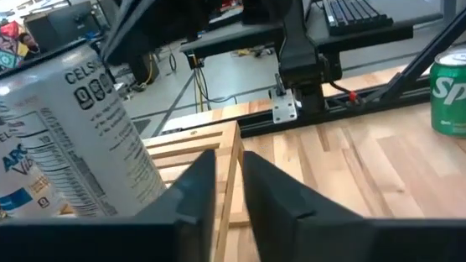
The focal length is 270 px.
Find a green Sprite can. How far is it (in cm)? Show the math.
Pixel: (450, 69)
Edges: (450, 50), (450, 135)
Size in the image = 135 - 50 = 85 px
Real size ≈ 12.6 cm
Distance = focal length * real size / size in the image = 270 * 12.6 / 85 = 40.0 cm
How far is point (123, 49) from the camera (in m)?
0.19
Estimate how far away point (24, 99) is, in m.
0.11
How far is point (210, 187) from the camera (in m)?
0.07
